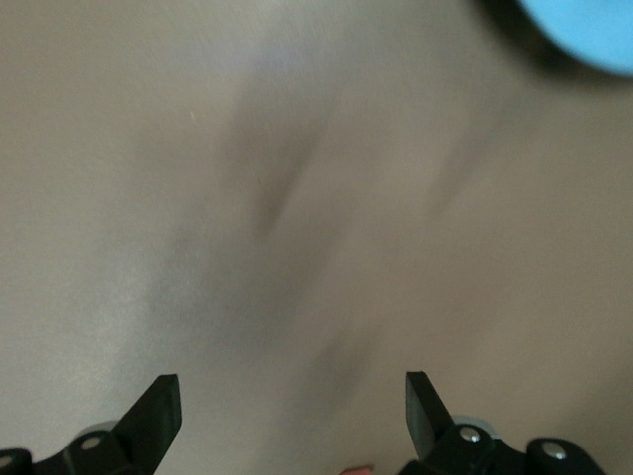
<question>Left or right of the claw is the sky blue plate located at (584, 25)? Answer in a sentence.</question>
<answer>To reach the sky blue plate located at (584, 25), the hand has to go right.</answer>
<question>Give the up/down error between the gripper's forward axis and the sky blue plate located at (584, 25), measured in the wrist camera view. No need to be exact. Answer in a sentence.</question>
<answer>Aligning the fingers with the sky blue plate located at (584, 25), as seen in the wrist camera, takes a vertical move of 0.16 m up.</answer>
